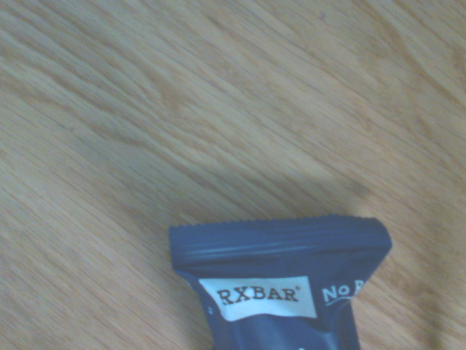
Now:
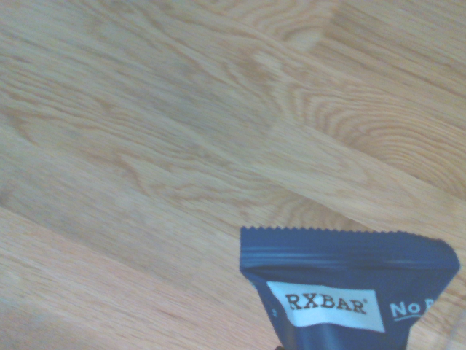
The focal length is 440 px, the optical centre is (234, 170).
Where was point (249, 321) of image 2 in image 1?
out of view
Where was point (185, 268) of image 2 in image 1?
out of view
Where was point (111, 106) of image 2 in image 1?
[192, 107]
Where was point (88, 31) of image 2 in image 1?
out of view
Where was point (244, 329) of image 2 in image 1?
out of view
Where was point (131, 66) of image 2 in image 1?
[258, 20]
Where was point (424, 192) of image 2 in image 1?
out of view
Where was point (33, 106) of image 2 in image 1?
[13, 65]
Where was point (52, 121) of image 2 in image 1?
[50, 111]
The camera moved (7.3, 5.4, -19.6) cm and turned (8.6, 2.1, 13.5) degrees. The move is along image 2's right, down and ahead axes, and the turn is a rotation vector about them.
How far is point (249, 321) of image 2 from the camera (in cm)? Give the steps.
Same point in image 1: out of view, so can't triangulate
Depth by eye ≈ 33.4 cm
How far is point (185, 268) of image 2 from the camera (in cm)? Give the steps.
Same point in image 1: out of view, so can't triangulate
Depth by eye ≈ 33.4 cm
